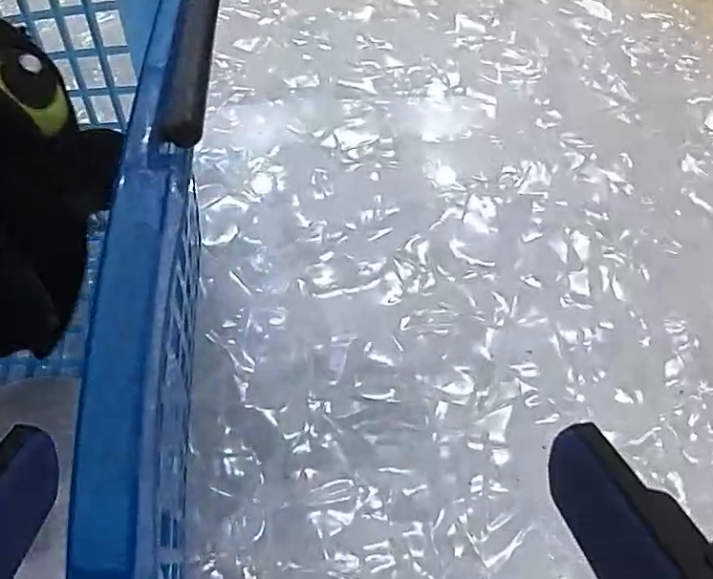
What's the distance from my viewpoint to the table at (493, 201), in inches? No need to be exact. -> 10 inches
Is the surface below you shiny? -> Yes, it's shiny.
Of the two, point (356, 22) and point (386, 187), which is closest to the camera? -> Point (386, 187)
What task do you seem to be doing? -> I seem to be either putting a black plush toy into a basket or taking it out, though one image can't show which.
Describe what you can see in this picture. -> A blue plastic basket with a dark handle and a black plush-like toy with a yellow-green eye inside stands on a shiny, crinkled, pale surface, with two dark gripper fingers at the lower edges.
